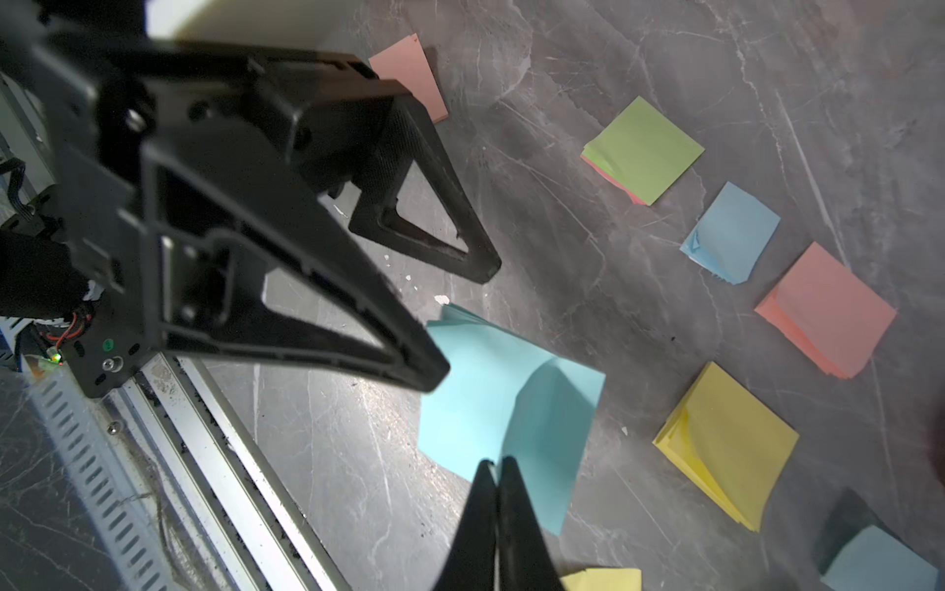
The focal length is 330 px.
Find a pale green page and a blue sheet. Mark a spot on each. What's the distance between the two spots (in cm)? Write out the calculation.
Pale green page: at (641, 150), depth ≈ 29.0 cm
Blue sheet: at (726, 241), depth ≈ 26.6 cm
Offset across the image ≈ 9.5 cm
Depth offset = 29.0 − 26.6 = 2.4 cm
Total distance = √(offset across the image² + depth offset²) = √(9.5² + 2.4²) = 9.8 cm
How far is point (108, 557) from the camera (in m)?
0.271
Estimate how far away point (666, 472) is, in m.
0.253
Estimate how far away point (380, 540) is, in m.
0.260
